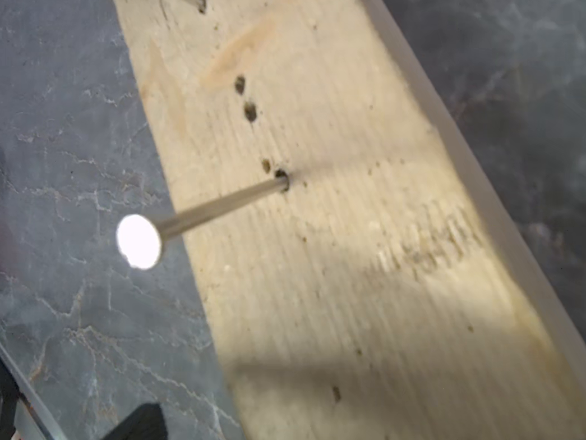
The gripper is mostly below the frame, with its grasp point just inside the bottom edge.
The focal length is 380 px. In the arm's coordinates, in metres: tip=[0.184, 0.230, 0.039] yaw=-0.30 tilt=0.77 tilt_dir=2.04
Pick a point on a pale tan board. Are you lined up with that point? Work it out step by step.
Pale tan board: pixel (410, 366)
Where the gripper would land if lowered vertically: (335, 429)
Error right in the image ~ 0.022 m
Error up in the image ~ 0.018 m
Image right, in the arm's axes = (cos(yaw), sin(yaw)) = (cos(-0.30), sin(-0.30)) = (0.955, -0.296)
Image up, in the arm's axes = (-sin(yaw), cos(yaw)) = (0.296, 0.955)
Move = error right * image right + error up * image up = 0.022 * (0.955, -0.296) + 0.018 * (0.296, 0.955) = (0.026, 0.011) m
New position = tip + move = (0.184, 0.230) + (0.026, 0.011) = (0.210, 0.241) m
Distance to move = sqrt(0.026**2 + 0.011**2) = 0.028 m
Lined up (within 0.02 m)? 0.028 >= 0.02, so no
